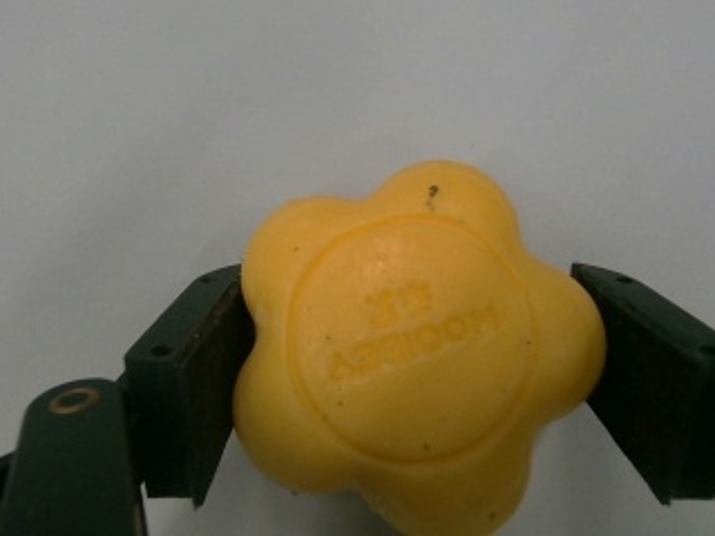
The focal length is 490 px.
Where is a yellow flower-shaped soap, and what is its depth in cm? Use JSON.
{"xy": [427, 351], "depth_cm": 6.4}
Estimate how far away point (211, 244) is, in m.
0.117
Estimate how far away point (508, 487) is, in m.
0.065
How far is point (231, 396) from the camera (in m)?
0.081
